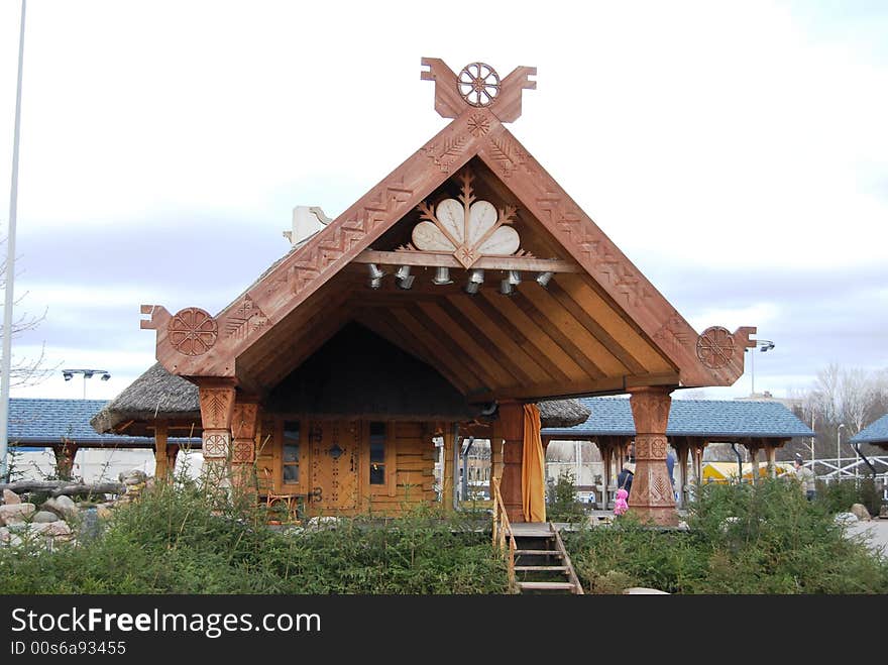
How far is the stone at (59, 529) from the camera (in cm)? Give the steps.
Edge pixels: (42, 531), (71, 529)
Actual size ~ 37.4 cm
Apparent size = sqrt((71 - 42)**2 + (531 - 529)**2) = 29 px
Focal length ~ 1010 px
Distance from the camera = focal length * actual size / apparent size = 1010 * 37.4 / 29 = 1302.6 cm
